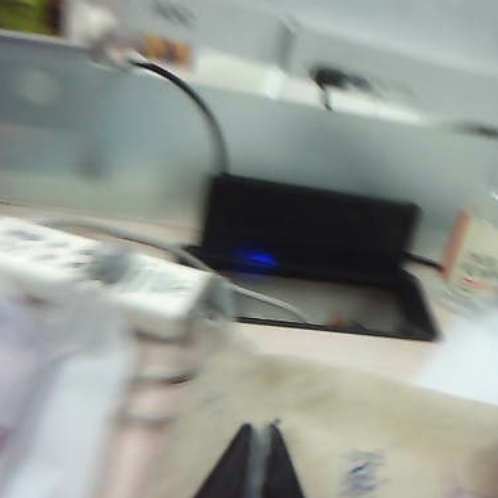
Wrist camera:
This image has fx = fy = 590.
> Report fingertip-to-white power strip at (155,292) range.
a) 19.9 centimeters
b) 40.9 centimeters
c) 171.9 centimeters
d) 83.8 centimeters
b)
> Sideways move to line up with the canvas bag at (375,443), please.
a) left by 4.7 centimeters
b) right by 4.7 centimeters
b)
> Please report the up or down distance, in the wrist camera image, between the gripper's pointing line and the canvas bag at (375,443).
a) up by 26.8 centimeters
b) down by 26.8 centimeters
b)
